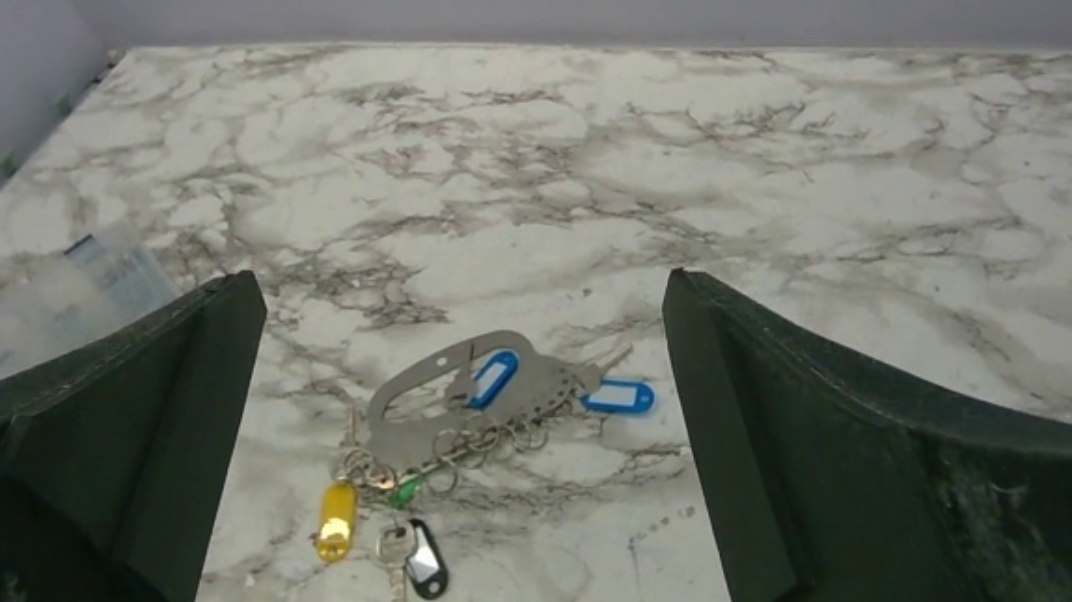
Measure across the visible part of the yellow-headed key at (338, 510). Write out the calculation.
Physical size ≈ 4.8 cm
Edges: (331, 562), (343, 481)
Size in pixels = sqrt((343 - 331)^2 + (562 - 481)^2) = 82 px
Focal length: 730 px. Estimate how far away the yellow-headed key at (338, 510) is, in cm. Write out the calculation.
Distance from the camera = focal length * physical size / size in pixels = 730 * 4.8 / 82 = 42.7 cm
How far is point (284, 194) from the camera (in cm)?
67.7
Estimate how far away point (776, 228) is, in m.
0.54
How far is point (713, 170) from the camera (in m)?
0.59
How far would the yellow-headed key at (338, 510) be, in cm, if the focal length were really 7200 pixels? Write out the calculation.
Distance from the camera = focal length * physical size / size in pixels = 7200 * 4.8 / 82 = 421.5 cm
